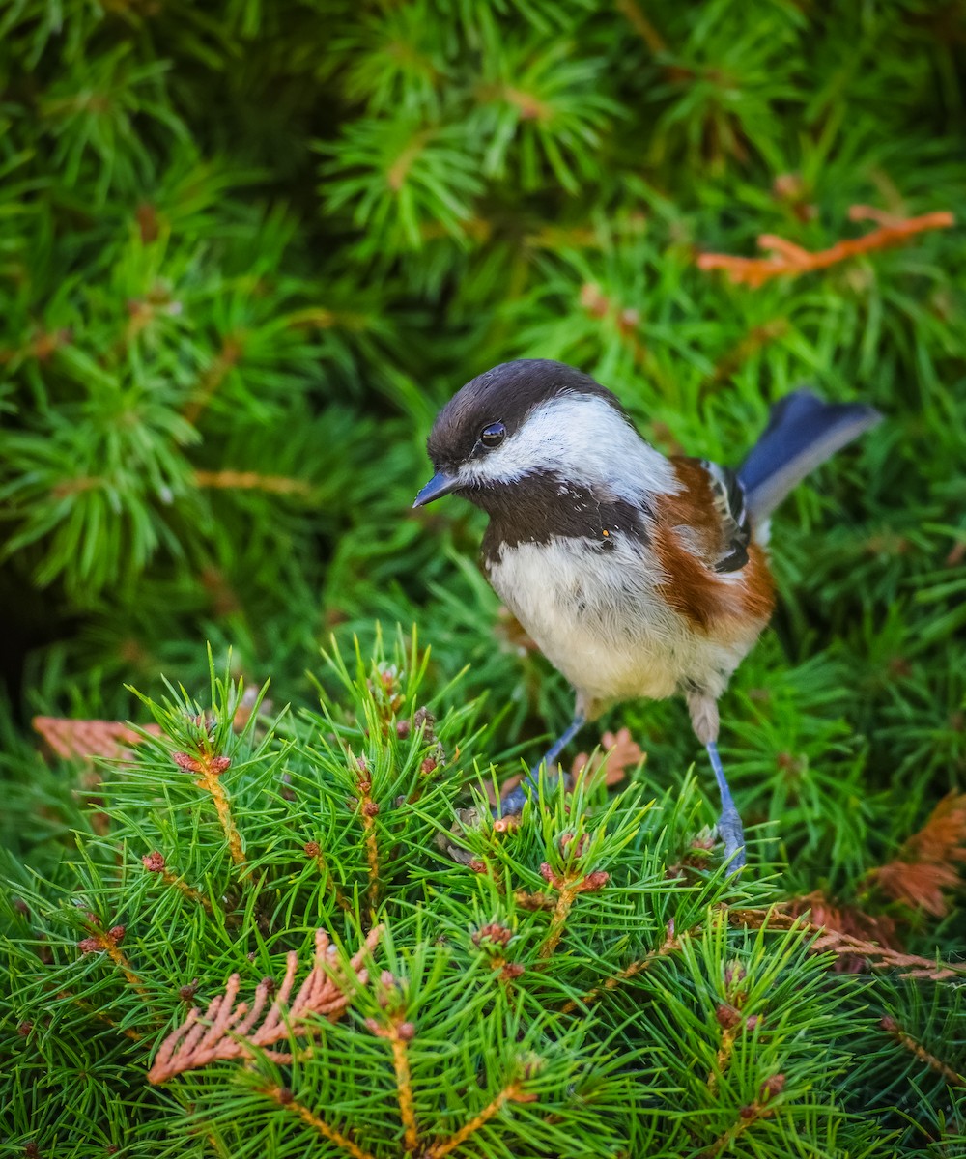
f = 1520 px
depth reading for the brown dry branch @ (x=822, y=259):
27 cm
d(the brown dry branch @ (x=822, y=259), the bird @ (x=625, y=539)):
6 cm
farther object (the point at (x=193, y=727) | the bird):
the bird
